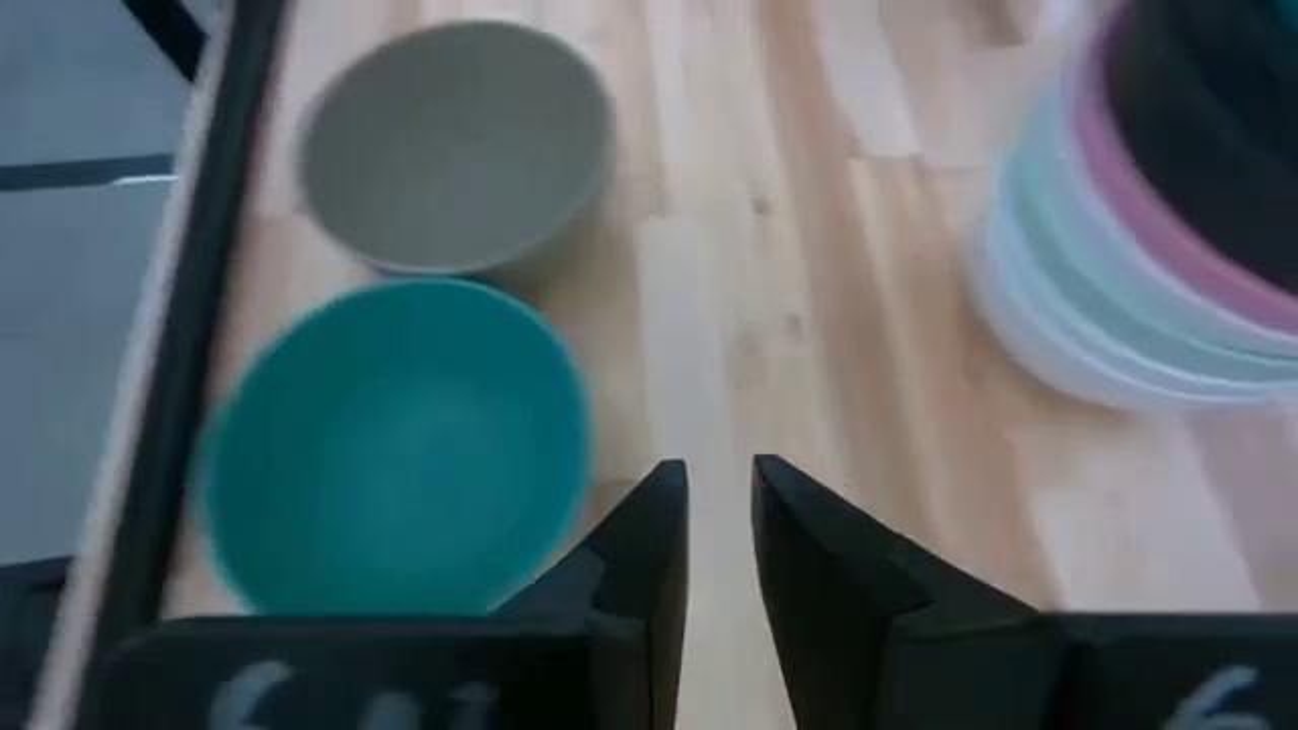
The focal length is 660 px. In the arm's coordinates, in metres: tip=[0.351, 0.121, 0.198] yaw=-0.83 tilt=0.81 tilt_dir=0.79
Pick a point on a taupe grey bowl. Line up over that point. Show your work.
Taupe grey bowl: pixel (457, 149)
Where the gripper would land: (703, 617)
Error right in the picture ≈ -0.127 m
Error up in the picture ≈ 0.236 m
Picture right, in the arm's axes = (cos(yaw), sin(yaw)) = (cos(-0.83), sin(-0.83)) = (0.675, -0.738)
Picture up, in the arm's axes = (-sin(yaw), cos(yaw)) = (0.738, 0.675)
Move = error right × picture right + error up × picture up = -0.127 × (0.675, -0.738) + 0.236 × (0.738, 0.675) = (0.088, 0.253) m
Goal = tip + move = (0.351, 0.121) + (0.088, 0.253) = (0.439, 0.374) m
Distance to move = √(0.088² + 0.253²) = 0.268 m
Lined up before moving (within 0.02 m)? 0.268 ≥ 0.02, so no
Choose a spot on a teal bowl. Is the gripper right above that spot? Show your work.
Teal bowl: pixel (394, 465)
Where the gripper would land: (703, 617)
Error right in the picture ≈ -0.142 m
Error up in the picture ≈ 0.065 m
Picture right, in the arm's axes = (cos(yaw), sin(yaw)) = (cos(-0.83), sin(-0.83)) = (0.675, -0.738)
Picture up, in the arm's axes = (-sin(yaw), cos(yaw)) = (0.738, 0.675)
Move = error right × picture right + error up × picture up = -0.142 × (0.675, -0.738) + 0.065 × (0.738, 0.675) = (-0.048, 0.149) m
Goal = tip + move = (0.351, 0.121) + (-0.048, 0.149) = (0.303, 0.270) m
Distance to move = √((-0.048)² + 0.149²) = 0.157 m
Lined up (within 0.02 m)? 0.157 ≥ 0.02, so no
